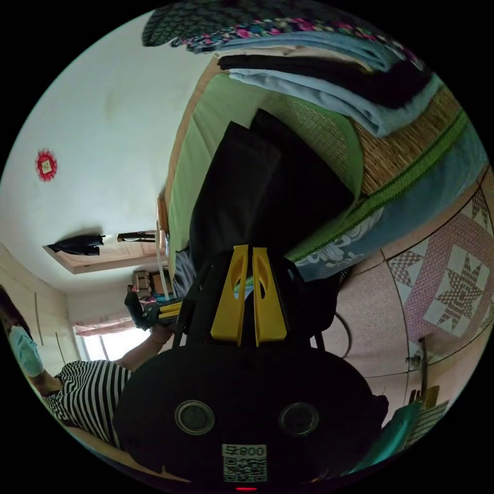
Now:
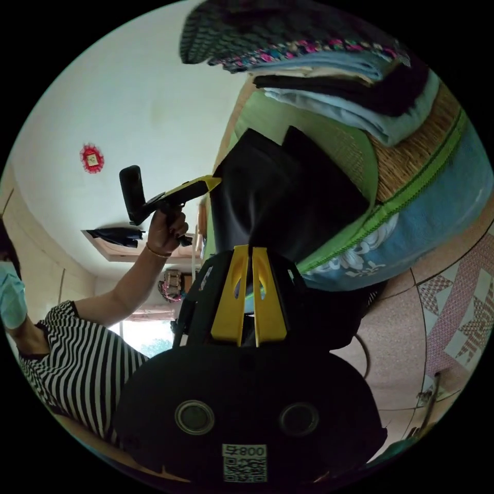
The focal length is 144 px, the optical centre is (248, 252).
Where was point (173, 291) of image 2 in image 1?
[144, 294]
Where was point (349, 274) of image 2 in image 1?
[328, 265]
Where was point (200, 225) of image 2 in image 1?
[161, 220]
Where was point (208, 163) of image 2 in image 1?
[165, 154]
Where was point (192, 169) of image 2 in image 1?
[148, 163]
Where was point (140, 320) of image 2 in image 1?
[118, 330]
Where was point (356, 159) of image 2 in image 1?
[337, 146]
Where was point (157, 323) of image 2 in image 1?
[135, 329]
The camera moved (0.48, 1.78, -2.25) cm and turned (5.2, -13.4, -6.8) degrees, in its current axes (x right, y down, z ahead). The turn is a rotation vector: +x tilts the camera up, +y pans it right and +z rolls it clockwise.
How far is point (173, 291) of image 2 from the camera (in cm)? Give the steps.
Match in image 1: (144, 294)
Lens distortion: too large to triangulate
Estimated depth ≈ 248.0 cm
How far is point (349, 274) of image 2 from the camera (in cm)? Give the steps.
Match in image 1: (328, 265)
Lens distortion: too large to triangulate
Estimated depth ≈ 16.6 cm
